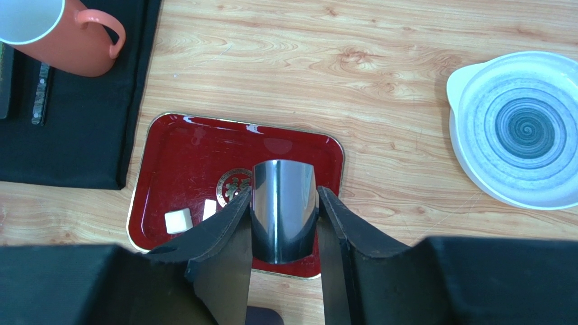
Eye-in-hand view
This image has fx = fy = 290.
(1) What lateral correction lines the TCP up with the cream swirled round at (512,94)? Answer in a sentence.
Solution: The side-to-side move that centers the gripper on the cream swirled round is 276mm right.
(2) What lateral correction lines the TCP up with the red tray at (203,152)? Answer in a sentence.
Solution: The side-to-side move that centers the gripper on the red tray is 101mm left.
(3) What lateral correction lines the TCP up with the cream cube? Answer in a sentence.
Solution: The side-to-side move that centers the gripper on the cream cube is 124mm left.
